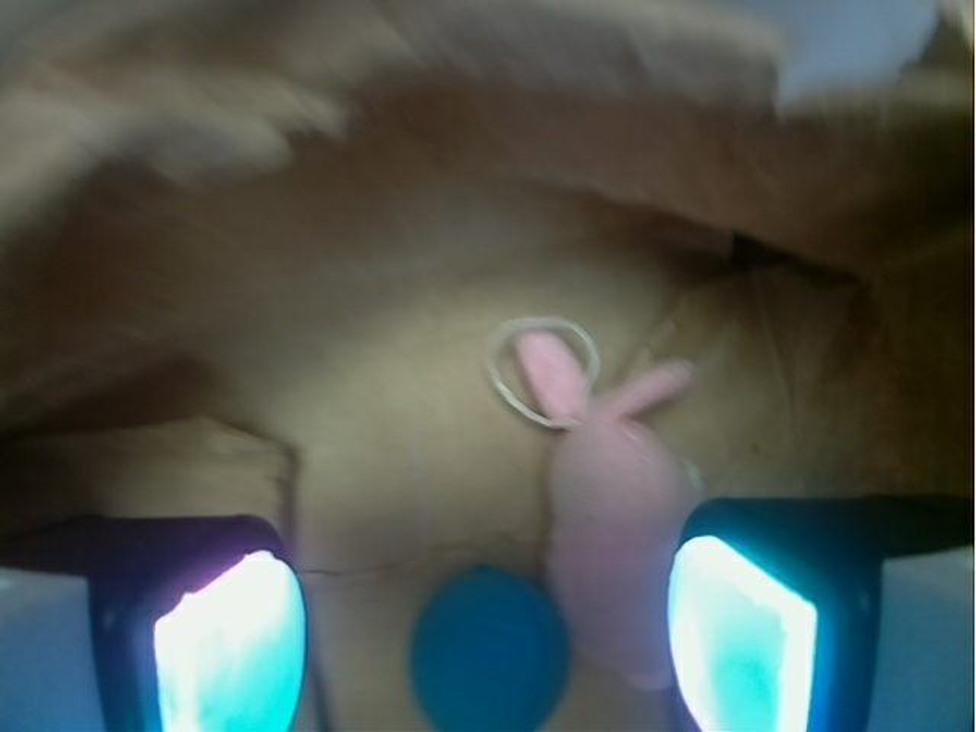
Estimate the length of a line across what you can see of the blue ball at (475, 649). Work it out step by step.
Actual size ≈ 3.8 cm
Edges: (409, 649), (569, 649)
Apparent size = 569 − 409 = 160 px
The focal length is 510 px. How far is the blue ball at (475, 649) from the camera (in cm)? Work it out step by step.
Distance = focal length × actual size / apparent size = 510 × 3.8 / 160 = 12.1 cm
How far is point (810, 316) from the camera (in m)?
0.14
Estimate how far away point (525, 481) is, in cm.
14.4
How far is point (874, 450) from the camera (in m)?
0.13
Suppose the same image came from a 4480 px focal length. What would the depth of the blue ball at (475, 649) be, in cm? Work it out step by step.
Distance = focal length × actual size / apparent size = 4480 × 3.8 / 160 = 106.4 cm
